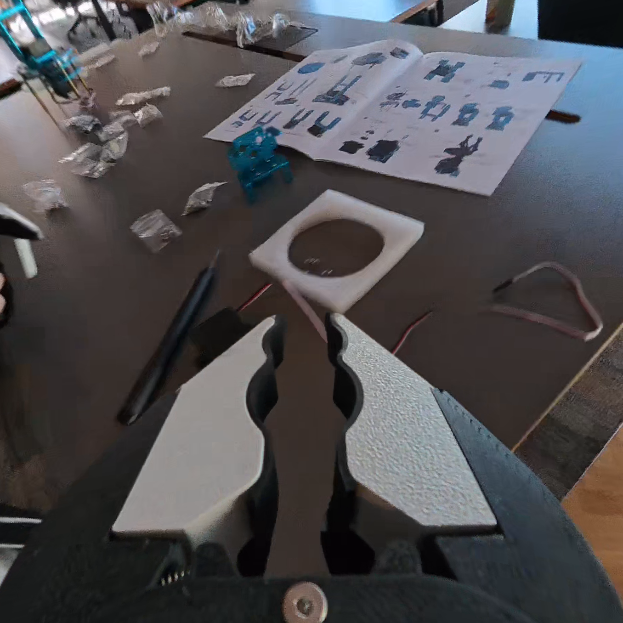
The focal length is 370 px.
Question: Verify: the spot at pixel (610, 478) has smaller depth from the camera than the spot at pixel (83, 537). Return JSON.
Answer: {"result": false}

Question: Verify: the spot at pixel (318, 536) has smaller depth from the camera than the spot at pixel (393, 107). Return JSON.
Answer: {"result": true}

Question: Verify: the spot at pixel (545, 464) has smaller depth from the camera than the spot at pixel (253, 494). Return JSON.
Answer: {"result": false}

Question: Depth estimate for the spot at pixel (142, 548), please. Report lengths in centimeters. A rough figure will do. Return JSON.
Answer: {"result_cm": 6}

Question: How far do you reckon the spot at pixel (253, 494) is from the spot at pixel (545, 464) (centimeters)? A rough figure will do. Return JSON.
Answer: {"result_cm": 139}

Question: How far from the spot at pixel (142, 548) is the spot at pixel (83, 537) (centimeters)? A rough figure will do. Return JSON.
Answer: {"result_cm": 1}

